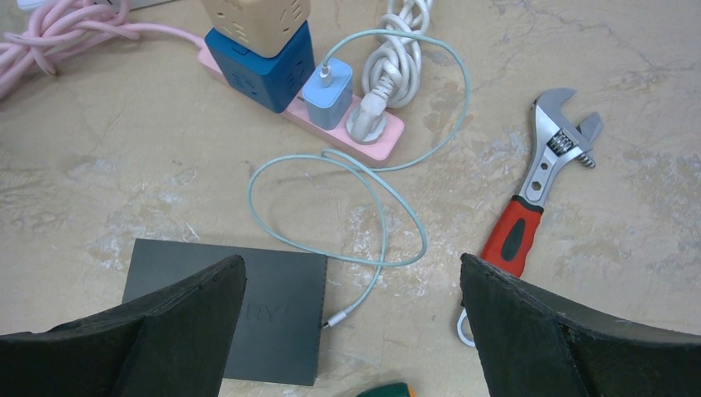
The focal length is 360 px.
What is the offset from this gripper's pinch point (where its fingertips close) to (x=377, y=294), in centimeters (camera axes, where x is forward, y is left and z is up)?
(15.9, -1.9, -5.2)

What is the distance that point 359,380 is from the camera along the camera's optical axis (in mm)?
291

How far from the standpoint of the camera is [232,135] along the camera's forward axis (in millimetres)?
341

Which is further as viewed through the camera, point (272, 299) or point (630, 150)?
point (630, 150)

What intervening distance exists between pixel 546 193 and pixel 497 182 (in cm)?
4.2

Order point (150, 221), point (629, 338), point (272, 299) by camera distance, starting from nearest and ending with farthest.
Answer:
1. point (629, 338)
2. point (272, 299)
3. point (150, 221)

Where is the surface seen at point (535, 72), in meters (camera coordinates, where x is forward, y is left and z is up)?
(0.357, -0.179, 0.132)

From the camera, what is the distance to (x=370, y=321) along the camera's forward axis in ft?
0.992

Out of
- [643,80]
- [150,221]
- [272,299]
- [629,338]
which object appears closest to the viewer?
[629,338]

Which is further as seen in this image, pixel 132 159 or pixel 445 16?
pixel 445 16

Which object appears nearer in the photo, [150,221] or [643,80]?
[150,221]

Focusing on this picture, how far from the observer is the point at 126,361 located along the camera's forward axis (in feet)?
0.231

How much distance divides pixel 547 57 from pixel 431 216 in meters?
0.208

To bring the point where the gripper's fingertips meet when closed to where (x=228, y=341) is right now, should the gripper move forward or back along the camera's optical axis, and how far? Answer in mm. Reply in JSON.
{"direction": "back", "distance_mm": 22}

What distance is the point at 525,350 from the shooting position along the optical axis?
91mm

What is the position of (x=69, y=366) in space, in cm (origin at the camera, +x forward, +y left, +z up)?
(5.6, 4.6, -2.6)

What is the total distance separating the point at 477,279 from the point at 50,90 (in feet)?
1.433

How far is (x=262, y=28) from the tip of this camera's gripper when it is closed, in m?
0.175

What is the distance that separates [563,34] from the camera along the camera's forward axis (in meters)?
0.368

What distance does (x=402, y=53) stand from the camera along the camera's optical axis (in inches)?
11.72

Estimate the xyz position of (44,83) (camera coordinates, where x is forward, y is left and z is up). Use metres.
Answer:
(0.354, 0.312, 0.120)

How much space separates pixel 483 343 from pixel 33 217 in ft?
1.292

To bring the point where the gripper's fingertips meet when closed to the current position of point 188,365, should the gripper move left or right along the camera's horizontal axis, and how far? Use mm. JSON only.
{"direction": "left", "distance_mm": 44}

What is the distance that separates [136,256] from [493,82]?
0.360 m

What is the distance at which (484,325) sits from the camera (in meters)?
0.121

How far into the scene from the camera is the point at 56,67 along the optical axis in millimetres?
356

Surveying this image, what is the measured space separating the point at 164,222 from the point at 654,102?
48.3 centimetres
